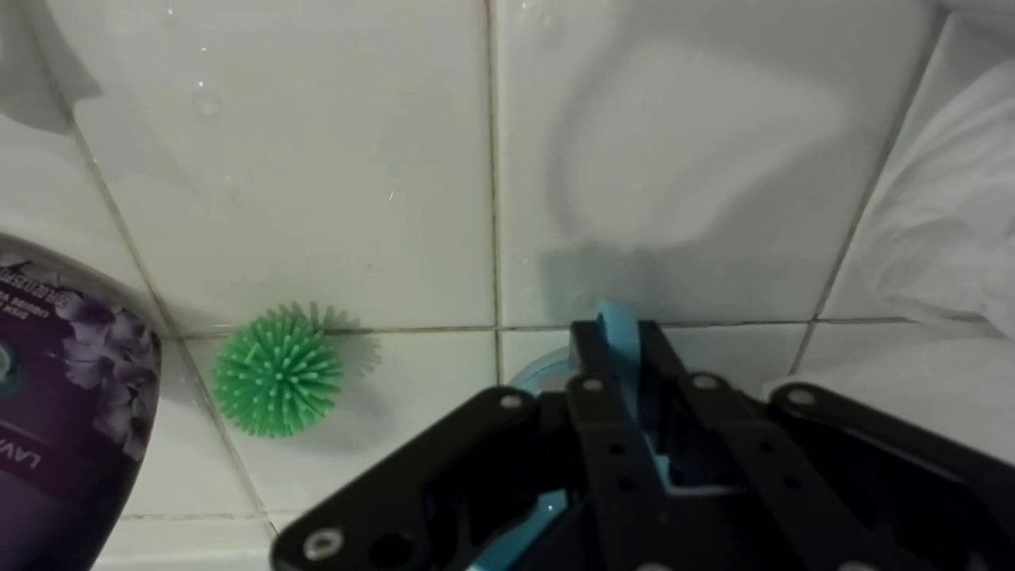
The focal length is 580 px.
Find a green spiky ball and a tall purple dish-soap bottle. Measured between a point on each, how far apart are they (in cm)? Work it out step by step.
Green spiky ball: pixel (280, 367), depth ≈ 17.6 cm
Tall purple dish-soap bottle: pixel (79, 347), depth ≈ 16.5 cm
Difference across the image ≈ 5.3 cm
Depth difference = 17.6 − 16.5 = 1.1 cm
Distance = √(difference across the image² + depth difference²) = √(5.3² + 1.1²) = 5.4 cm
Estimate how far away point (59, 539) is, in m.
0.141
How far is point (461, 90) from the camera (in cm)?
15.0
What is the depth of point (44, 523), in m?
0.140
